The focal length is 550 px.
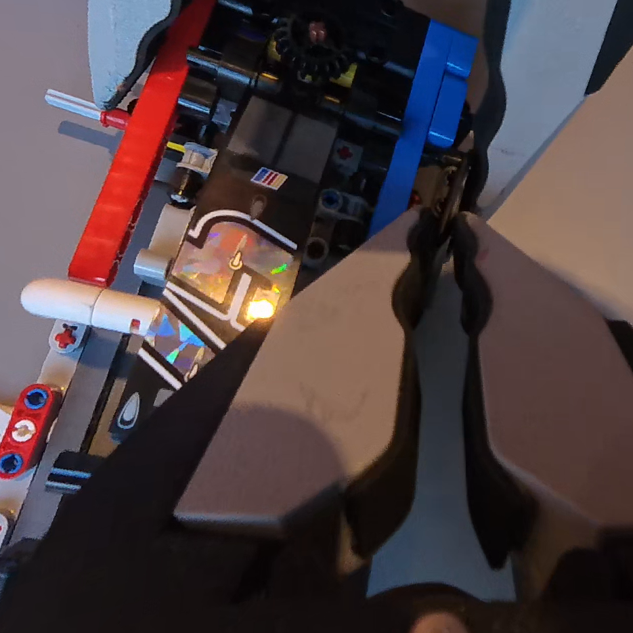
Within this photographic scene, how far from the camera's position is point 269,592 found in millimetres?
64

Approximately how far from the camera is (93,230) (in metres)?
0.140

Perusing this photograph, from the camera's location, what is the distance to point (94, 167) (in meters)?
0.189

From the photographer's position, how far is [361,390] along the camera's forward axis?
83mm

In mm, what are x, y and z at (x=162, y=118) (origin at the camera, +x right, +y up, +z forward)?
(-36, 50, 145)

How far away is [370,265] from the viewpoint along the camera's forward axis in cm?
10.9

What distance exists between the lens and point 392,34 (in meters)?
0.151

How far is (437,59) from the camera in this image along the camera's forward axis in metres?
0.152

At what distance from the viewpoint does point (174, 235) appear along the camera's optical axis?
153 millimetres

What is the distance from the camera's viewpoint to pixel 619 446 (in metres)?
0.068
